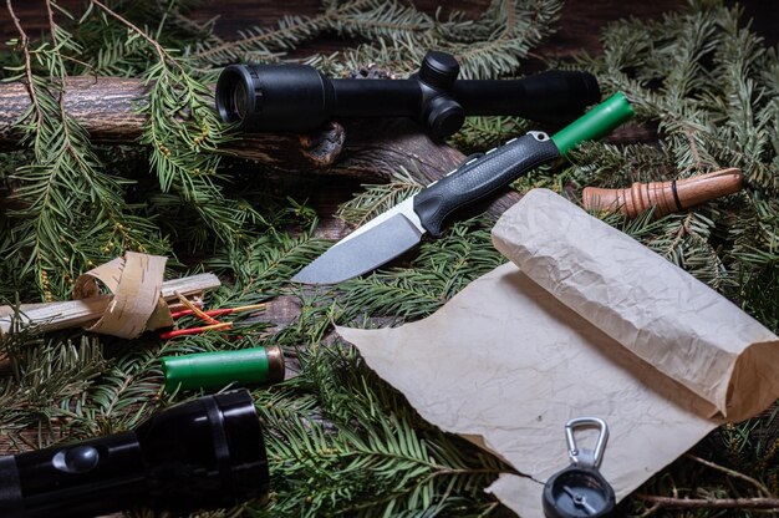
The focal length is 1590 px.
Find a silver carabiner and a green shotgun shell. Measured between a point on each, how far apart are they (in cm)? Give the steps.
Silver carabiner: pixel (586, 453), depth ~ 89.0 cm
Green shotgun shell: pixel (223, 369), depth ~ 95.0 cm
Difference in the image plane ~ 21.4 cm
Depth difference = 95.0 - 89.0 = 6.0 cm
Distance = sqrt(difference in the image plane**2 + depth difference**2) = sqrt(21.4**2 + 6.0**2) = 22.2 cm
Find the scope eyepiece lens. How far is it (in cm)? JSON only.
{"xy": [235, 94], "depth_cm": 108.2}
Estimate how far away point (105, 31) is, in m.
1.19
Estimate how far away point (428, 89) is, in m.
1.12
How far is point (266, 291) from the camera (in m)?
1.03
